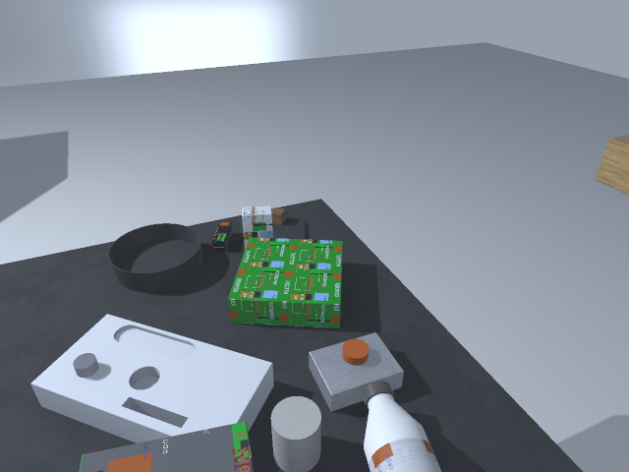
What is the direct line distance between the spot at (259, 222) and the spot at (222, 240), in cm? 6.6
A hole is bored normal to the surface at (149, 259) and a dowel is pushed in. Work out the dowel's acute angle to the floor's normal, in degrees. 0
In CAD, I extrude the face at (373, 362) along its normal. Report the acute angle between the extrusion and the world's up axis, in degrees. 1
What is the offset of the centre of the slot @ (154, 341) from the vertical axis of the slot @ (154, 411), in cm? 9.3
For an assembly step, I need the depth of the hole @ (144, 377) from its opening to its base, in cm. 1.5
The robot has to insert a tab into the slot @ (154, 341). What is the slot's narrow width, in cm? 2.7
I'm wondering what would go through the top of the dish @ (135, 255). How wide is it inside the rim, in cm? 12.5
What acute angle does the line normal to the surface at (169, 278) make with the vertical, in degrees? 85
